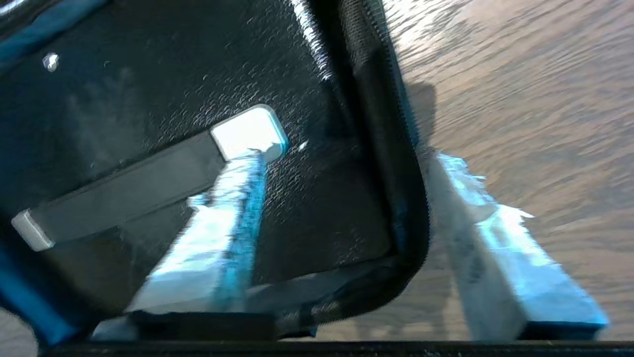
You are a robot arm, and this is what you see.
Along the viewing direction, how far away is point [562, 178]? 10.7 in, roughly.
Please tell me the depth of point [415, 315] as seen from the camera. Looks like 14.1 in.
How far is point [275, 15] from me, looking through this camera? Its depth is about 5.0 in.
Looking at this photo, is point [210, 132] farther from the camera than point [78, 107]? no
